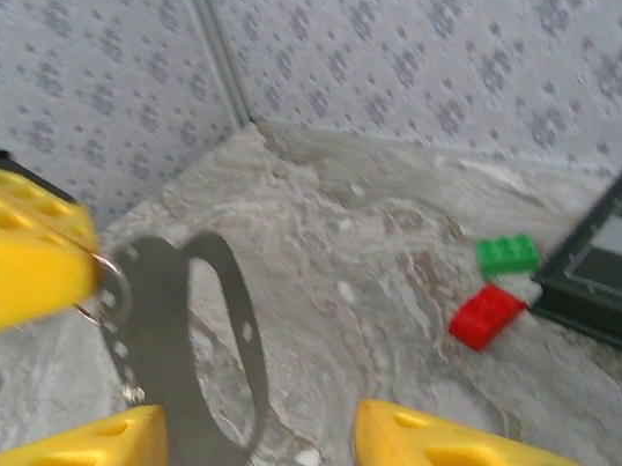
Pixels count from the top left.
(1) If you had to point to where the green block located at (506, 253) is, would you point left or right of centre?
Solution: right
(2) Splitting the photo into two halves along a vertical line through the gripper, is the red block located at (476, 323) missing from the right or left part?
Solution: left
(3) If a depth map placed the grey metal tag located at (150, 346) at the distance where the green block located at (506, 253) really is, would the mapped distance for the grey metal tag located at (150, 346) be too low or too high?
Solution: too high
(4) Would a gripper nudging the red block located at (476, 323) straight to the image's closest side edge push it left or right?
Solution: right
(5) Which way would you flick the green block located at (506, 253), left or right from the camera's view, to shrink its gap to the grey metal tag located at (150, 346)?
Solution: left
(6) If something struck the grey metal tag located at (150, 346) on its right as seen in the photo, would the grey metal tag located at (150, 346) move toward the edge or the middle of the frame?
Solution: the edge
